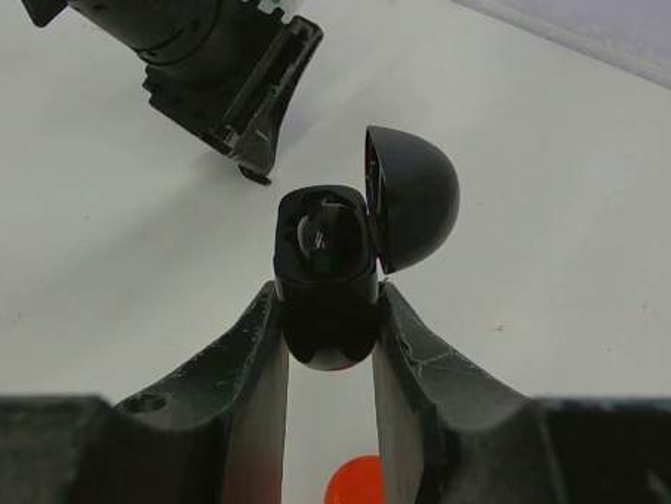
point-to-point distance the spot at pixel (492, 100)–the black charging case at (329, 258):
44 centimetres
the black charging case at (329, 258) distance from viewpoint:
11 centimetres
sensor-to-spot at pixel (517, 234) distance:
42 centimetres
